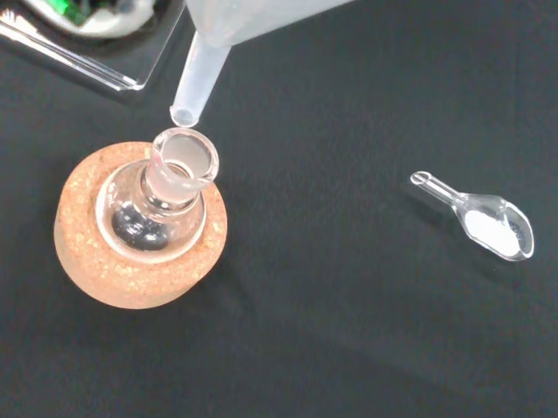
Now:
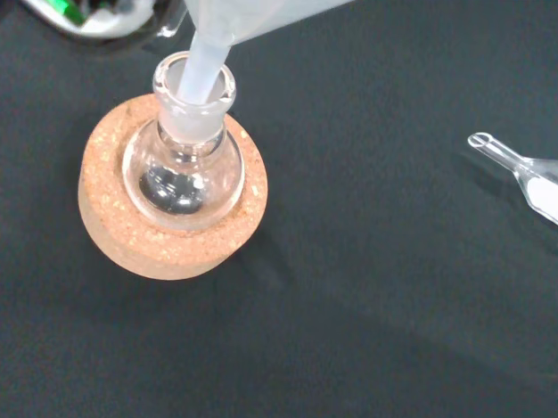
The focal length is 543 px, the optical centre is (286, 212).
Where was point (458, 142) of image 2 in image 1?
[402, 179]
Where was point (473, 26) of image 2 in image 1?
[415, 74]
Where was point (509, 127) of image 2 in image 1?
[448, 165]
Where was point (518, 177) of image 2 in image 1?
[456, 211]
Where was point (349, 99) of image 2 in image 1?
[303, 142]
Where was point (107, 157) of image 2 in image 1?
[82, 200]
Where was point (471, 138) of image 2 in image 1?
[412, 176]
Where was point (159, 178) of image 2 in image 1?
[128, 218]
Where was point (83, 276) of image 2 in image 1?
[58, 307]
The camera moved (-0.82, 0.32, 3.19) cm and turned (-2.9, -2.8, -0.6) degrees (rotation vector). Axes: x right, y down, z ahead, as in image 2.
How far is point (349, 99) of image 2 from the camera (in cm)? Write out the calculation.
In image 1: (303, 142)
Lens distortion: small
Without the rotation = (303, 142) rotated by (2.9, 2.8, 0.6) degrees = (331, 114)
Shift in x = 331 - 349 = -18 px
Pixels from centre = 331 - 286 = 45 px
Depth = (focal length · move right - pixels from centre · move ahead) / shift = (543 · (-0.82) - 45 · 3.19) / (-18) = (-445.26 - 143.55) / (-18) = -588.81 / (-18) = 32.7 cm
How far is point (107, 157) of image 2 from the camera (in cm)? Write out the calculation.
In image 1: (82, 200)
Lens distortion: small
Without the rotation = (82, 200) rotated by (2.9, 2.8, 0.6) degrees = (112, 171)
Shift in y = 171 - 157 = 14 px
Pixels from centre = 171 - 212 = -41 px
Depth = (focal length · move down - pixels from centre · move ahead) / shift = (543 · 0.32 - (-41) · 3.19) / 14 = (173.76 - (-130.79)) / 14 = 304.55 / 14 = 21.8 cm
